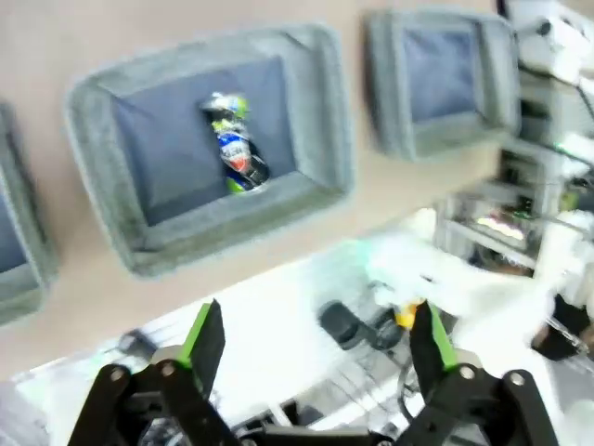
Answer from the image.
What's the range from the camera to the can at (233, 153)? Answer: About 35.4 centimetres.
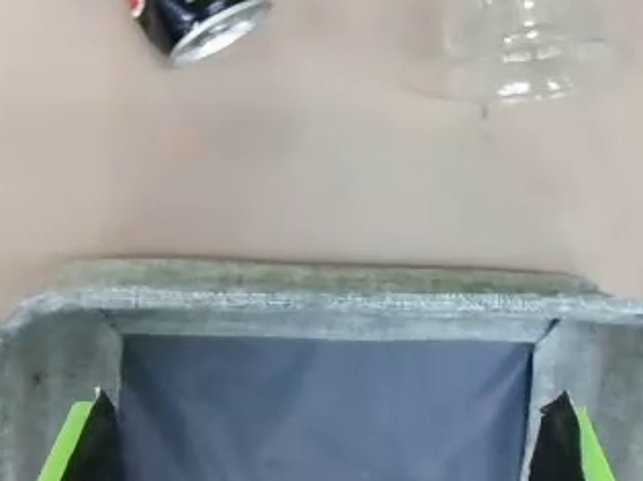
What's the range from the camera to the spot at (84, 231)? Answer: About 33.4 centimetres.
